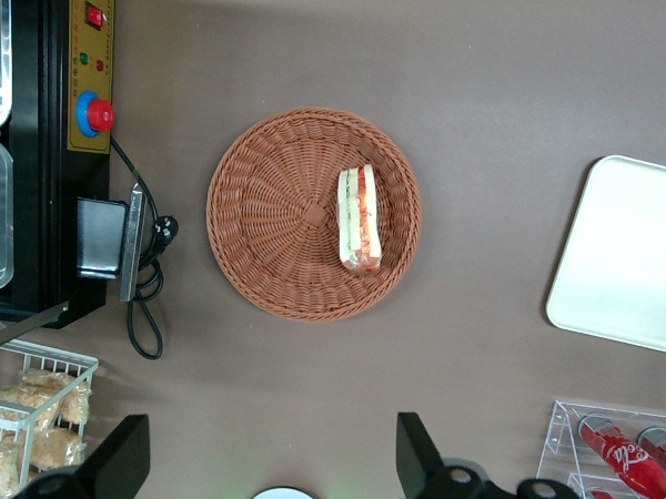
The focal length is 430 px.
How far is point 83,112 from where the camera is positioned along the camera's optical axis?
529 millimetres

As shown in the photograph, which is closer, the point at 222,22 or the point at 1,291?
the point at 1,291

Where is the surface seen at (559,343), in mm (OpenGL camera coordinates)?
(351, -145, -662)

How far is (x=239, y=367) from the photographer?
680 mm

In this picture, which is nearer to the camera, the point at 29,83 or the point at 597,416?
the point at 29,83

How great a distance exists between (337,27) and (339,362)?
19.32 inches

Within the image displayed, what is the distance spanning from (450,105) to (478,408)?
46.8cm

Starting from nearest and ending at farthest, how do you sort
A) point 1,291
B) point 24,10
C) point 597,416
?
point 24,10, point 1,291, point 597,416

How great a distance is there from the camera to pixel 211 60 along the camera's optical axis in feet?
1.98

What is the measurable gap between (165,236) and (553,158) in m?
0.57

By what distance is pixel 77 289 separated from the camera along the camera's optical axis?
1.907ft

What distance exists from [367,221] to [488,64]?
29.0 centimetres

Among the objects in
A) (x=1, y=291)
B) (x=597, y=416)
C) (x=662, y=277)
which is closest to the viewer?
(x=1, y=291)

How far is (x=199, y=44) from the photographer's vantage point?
0.60 meters

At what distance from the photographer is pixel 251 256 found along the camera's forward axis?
63.0 cm

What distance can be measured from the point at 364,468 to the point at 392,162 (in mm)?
495

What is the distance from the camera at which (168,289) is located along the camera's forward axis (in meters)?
0.66

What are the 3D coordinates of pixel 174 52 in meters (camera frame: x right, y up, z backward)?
(-0.222, 0.277, -0.601)

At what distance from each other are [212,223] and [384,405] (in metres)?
0.39

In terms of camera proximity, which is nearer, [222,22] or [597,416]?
[222,22]

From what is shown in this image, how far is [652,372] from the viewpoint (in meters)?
0.67

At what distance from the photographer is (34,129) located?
19.27 inches

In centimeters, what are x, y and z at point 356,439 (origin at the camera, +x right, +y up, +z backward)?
(3.9, -30.9, -69.6)
